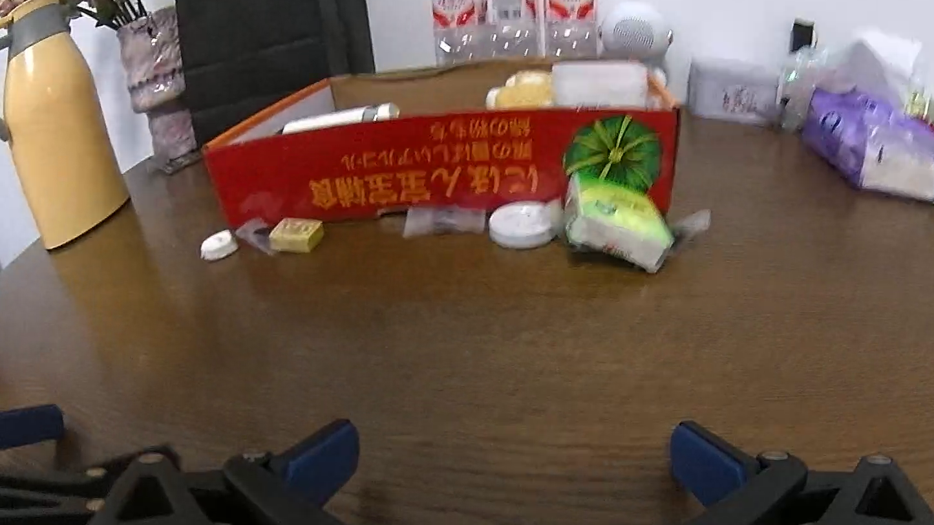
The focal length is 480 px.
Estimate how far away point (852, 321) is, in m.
0.201
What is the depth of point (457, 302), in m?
0.231
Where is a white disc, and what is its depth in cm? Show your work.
Pixel: (524, 225)
Edge pixels: (488, 225), (553, 225)
Apparent size = 553 - 488 = 65 px
True size ~ 3.7 cm
Depth = focal length * true size / apparent size = 480 * 3.7 / 65 = 27.3 cm
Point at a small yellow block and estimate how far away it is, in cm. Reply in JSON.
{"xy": [297, 235], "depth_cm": 28.0}
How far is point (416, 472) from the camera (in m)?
0.156
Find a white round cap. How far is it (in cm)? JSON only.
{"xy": [219, 245], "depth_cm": 28.8}
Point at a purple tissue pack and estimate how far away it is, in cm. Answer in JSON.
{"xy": [872, 143], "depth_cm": 30.4}
